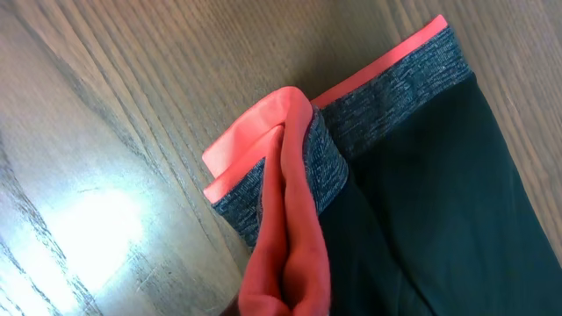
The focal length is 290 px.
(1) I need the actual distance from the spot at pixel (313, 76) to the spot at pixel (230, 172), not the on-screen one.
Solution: About 3.3 inches apart.
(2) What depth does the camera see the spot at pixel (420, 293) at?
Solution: 8.4 inches or so.
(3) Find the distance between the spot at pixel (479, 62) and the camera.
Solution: 8.7 inches from the camera.
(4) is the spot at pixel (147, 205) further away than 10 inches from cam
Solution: Nope.
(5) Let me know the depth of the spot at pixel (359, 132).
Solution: Close to 7.7 inches.
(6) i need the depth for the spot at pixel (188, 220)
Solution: Roughly 6.8 inches.
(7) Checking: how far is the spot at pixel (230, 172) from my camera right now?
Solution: About 6.6 inches from the camera.
